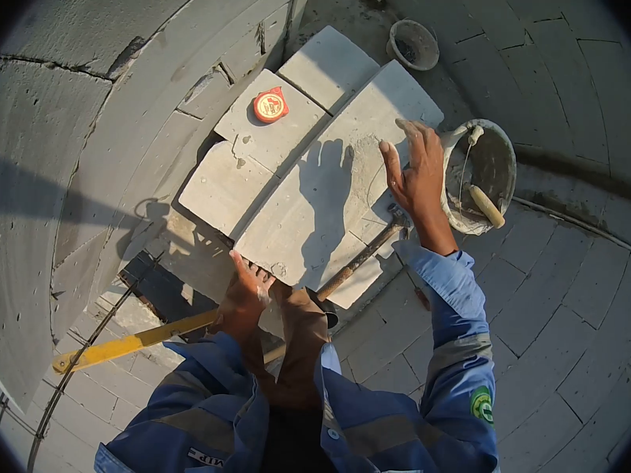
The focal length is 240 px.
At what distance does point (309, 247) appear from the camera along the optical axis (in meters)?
0.57

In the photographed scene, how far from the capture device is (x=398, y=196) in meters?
0.34

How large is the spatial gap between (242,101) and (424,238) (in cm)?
49.1

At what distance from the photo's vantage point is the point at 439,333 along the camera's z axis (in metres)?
0.33

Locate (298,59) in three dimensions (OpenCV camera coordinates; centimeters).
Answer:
(-4.3, -42.9, 47.2)

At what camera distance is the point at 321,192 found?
53.1 centimetres

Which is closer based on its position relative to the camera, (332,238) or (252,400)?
(252,400)

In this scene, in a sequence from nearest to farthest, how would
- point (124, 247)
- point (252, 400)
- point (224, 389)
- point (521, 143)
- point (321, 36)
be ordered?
point (252, 400) → point (224, 389) → point (321, 36) → point (124, 247) → point (521, 143)

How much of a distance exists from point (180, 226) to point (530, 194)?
165.1cm

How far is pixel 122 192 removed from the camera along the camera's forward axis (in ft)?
1.17

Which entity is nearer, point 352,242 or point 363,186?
point 363,186

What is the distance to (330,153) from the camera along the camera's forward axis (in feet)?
1.65

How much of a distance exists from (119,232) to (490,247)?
1336 mm

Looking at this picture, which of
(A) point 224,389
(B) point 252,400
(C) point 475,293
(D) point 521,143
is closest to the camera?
(B) point 252,400

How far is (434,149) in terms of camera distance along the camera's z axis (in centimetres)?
31.3

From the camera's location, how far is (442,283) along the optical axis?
30.9cm

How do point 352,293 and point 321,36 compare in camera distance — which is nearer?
point 321,36

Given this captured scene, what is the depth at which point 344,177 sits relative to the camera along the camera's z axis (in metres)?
0.53

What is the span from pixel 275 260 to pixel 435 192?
1.262ft

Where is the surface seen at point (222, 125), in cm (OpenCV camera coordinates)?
(-22.2, -26.6, 50.6)

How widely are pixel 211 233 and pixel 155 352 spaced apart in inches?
31.37

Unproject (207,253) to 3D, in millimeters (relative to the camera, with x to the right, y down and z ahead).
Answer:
(-504, 80, 1056)

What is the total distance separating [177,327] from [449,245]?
843mm
